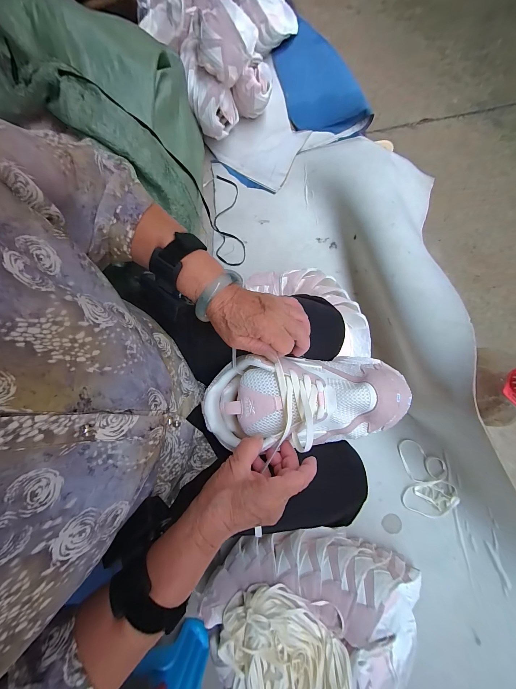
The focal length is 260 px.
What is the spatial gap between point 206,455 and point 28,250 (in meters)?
0.287

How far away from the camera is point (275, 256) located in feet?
2.906

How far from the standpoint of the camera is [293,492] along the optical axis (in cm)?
25.0

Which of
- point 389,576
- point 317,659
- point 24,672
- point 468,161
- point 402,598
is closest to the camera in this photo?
point 24,672

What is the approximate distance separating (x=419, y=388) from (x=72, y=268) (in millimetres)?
689

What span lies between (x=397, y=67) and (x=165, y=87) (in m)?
1.062

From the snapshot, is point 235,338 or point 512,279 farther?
point 512,279

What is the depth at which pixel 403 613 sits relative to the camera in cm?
60.7

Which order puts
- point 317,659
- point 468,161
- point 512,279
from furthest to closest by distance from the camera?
1. point 468,161
2. point 512,279
3. point 317,659

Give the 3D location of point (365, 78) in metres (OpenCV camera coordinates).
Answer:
(0.435, -1.073, 1.038)

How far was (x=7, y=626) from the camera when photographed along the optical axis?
0.157 meters

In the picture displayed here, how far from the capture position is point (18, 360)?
161 millimetres

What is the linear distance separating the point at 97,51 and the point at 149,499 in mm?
783

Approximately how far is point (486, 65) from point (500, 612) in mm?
1834

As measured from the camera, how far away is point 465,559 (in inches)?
25.74

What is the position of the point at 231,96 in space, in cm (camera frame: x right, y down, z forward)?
(-8.6, -81.4, 84.7)

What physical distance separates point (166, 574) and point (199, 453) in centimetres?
13.8

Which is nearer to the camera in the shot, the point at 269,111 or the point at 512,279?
the point at 512,279

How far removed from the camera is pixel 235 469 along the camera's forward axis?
0.832 ft

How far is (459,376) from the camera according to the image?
525 mm

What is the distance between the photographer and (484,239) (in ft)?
2.769

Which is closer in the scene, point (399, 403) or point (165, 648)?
point (399, 403)

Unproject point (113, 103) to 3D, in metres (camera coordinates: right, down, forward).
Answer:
(-0.267, -0.446, 0.476)
